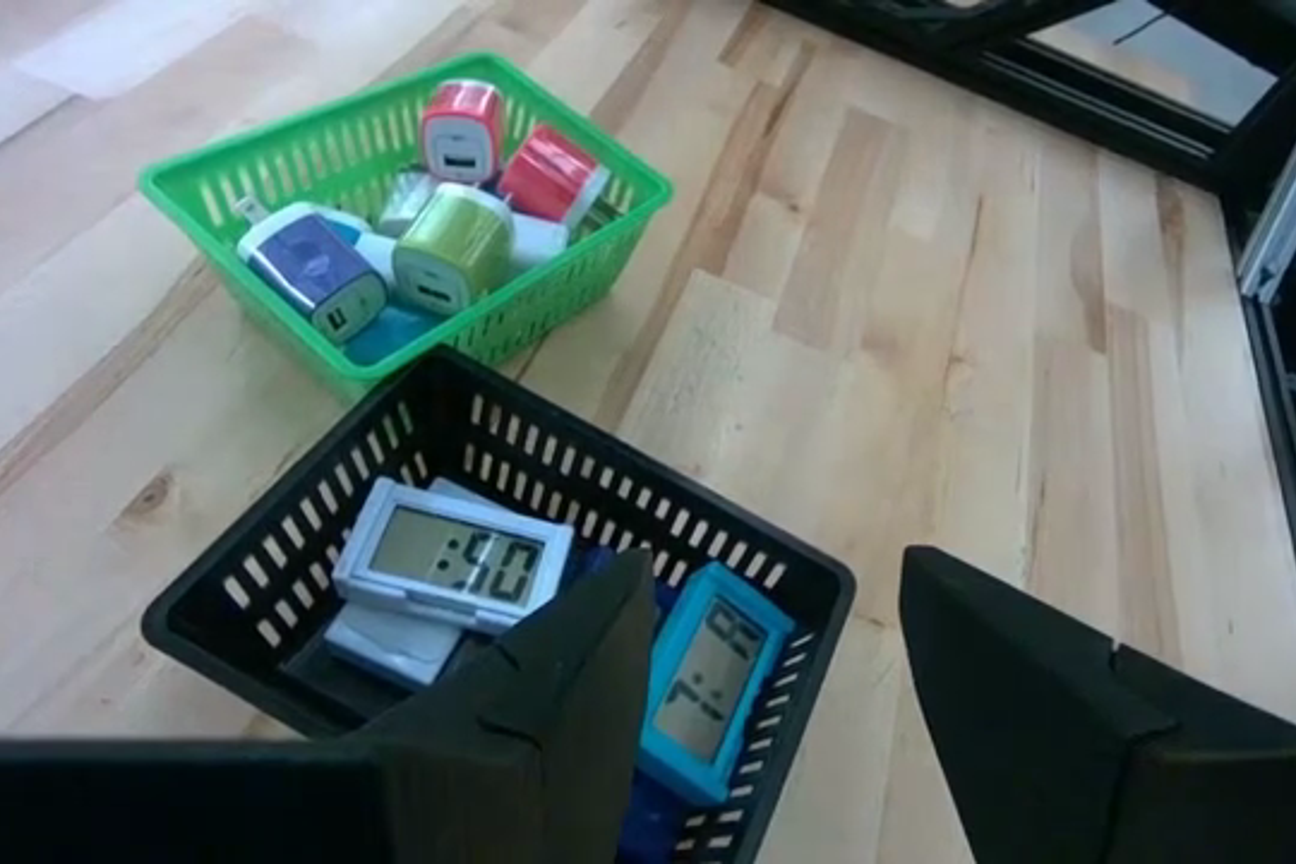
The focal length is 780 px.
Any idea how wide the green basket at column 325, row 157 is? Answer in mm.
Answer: roughly 156 mm
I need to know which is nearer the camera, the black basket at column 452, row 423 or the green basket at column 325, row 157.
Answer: the black basket
